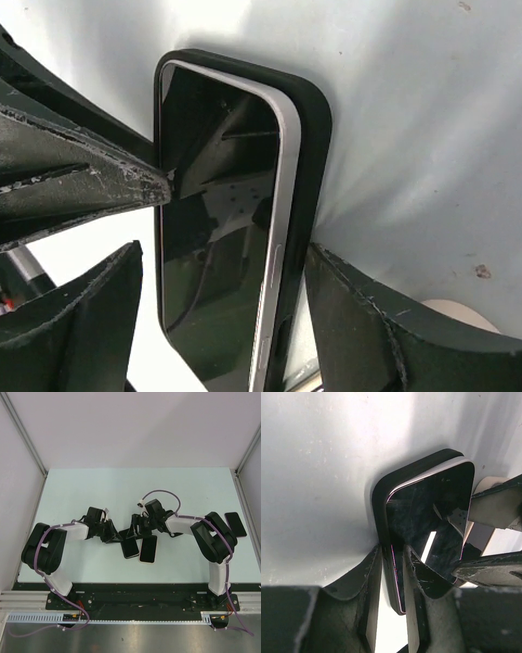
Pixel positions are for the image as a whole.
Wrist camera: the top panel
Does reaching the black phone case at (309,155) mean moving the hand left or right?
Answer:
right
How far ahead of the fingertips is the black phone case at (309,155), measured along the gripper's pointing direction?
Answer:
approx. 1.0 cm
